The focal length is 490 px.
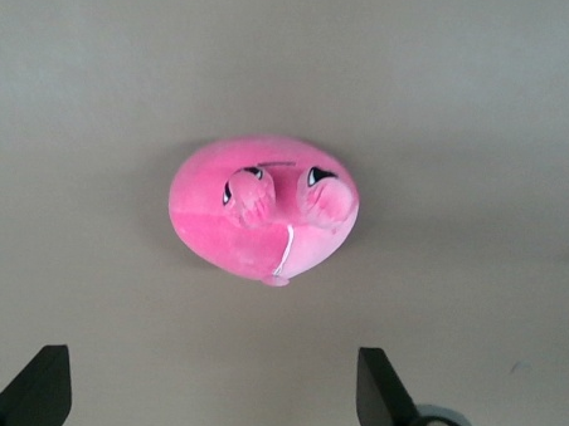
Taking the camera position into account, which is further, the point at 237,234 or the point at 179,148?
the point at 179,148

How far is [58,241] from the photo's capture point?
54.8 centimetres

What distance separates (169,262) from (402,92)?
13.14 inches

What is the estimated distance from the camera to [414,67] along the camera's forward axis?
0.559m

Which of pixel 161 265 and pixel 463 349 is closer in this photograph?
pixel 161 265

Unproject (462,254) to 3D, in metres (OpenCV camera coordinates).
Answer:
(0.217, 0.050, 0.618)

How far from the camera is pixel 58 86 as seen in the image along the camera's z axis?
0.510 m

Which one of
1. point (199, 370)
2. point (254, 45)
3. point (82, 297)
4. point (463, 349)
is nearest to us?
point (254, 45)

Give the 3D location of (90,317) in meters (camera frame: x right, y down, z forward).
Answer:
(-0.234, 0.126, 0.573)

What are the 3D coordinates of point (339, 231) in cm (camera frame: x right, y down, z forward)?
(5.1, 1.7, 46.5)

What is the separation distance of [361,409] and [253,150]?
0.311 meters

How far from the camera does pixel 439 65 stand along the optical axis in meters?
0.562

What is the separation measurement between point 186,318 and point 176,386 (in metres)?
0.092

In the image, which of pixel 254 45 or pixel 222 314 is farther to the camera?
pixel 222 314

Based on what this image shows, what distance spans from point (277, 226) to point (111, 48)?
0.903ft

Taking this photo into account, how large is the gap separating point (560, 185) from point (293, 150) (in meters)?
0.363

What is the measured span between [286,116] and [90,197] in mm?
243

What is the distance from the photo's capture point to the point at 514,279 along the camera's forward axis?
634 mm

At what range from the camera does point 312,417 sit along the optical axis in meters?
0.641

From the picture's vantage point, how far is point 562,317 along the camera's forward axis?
25.79 inches

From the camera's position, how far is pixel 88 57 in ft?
1.666

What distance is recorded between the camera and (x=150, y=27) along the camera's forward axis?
0.510 meters

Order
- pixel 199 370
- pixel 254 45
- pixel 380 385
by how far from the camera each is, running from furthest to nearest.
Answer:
1. pixel 199 370
2. pixel 254 45
3. pixel 380 385
